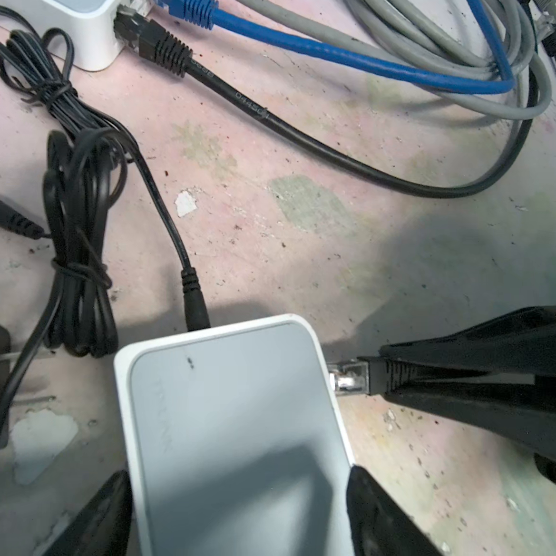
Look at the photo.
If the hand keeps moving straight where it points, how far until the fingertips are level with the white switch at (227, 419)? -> 0.9 centimeters.
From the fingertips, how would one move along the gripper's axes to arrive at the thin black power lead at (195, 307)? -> Left by 1.4 centimeters, up by 3.2 centimeters and forward by 4.3 centimeters.
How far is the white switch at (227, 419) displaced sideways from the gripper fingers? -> Left by 0.2 centimeters.
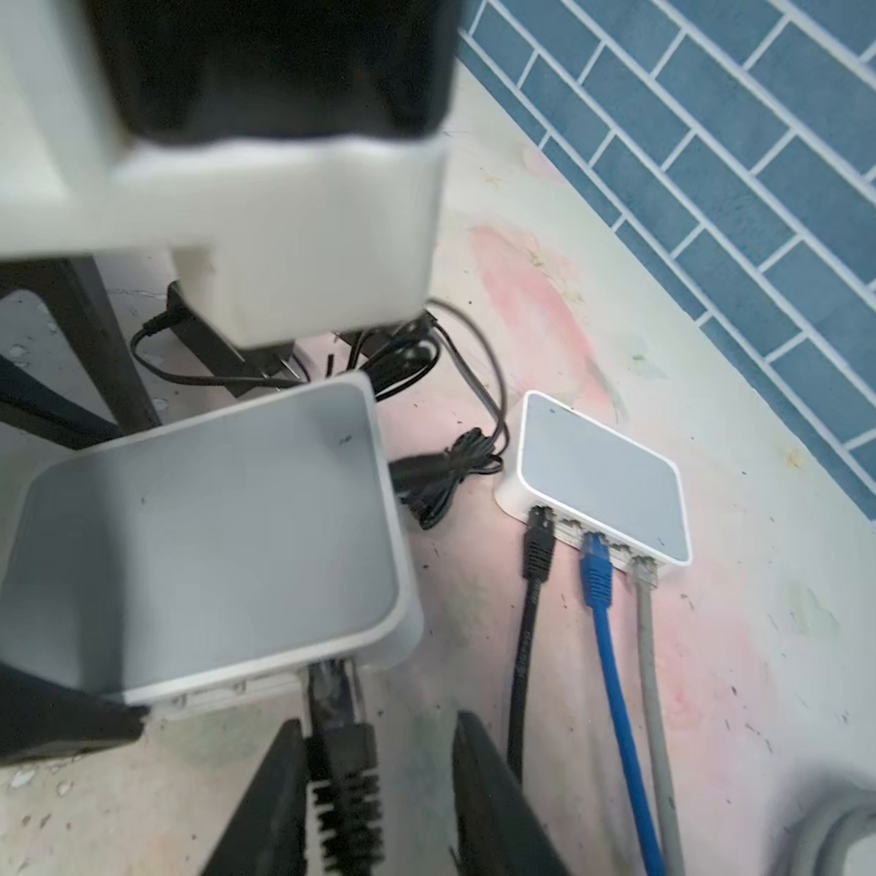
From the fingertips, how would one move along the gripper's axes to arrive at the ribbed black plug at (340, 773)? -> Left by 0.5 centimeters, down by 0.5 centimeters and back by 0.3 centimeters.
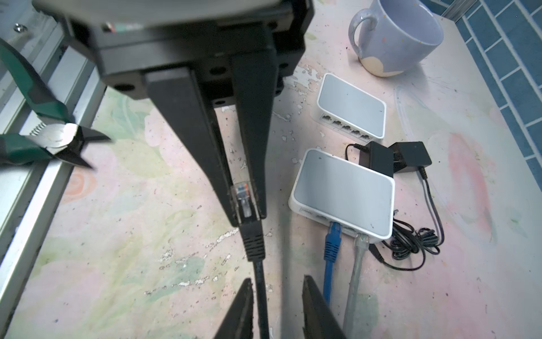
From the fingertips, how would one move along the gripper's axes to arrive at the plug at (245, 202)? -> Left by 1.5 centimeters, up by 2.9 centimeters and forward by 2.6 centimeters.
